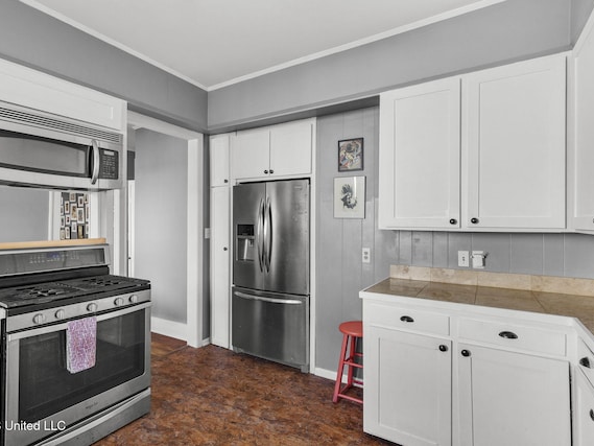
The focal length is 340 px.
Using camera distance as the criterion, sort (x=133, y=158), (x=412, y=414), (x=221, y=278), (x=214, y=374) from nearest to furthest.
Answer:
(x=412, y=414)
(x=214, y=374)
(x=221, y=278)
(x=133, y=158)

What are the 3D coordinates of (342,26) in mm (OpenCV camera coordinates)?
(322, -1366, 2346)

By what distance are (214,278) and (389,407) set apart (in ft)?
7.34

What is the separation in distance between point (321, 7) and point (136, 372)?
2.62 metres

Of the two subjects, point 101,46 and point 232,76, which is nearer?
point 101,46

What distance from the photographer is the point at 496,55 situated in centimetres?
201

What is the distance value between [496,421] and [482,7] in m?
2.36

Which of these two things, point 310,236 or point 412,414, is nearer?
point 412,414

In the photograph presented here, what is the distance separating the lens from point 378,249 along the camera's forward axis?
2.66 m

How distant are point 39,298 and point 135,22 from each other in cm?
185

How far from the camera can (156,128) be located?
319 cm

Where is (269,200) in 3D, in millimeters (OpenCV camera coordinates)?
(-245, -211, 3119)

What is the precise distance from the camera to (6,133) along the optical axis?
1959mm

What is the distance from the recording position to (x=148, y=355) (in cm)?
229

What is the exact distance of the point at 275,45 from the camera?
262 centimetres

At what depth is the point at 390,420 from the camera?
1.97 meters

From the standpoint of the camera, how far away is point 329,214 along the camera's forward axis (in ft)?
9.50

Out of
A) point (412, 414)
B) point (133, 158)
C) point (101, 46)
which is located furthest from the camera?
point (133, 158)

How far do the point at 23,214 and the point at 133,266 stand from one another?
2.29 metres

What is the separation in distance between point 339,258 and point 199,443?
1.60 metres

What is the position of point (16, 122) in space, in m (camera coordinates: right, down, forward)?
(-1.60, -0.57, 1.99)

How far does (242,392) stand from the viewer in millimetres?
2668

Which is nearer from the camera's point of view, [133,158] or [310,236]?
[310,236]
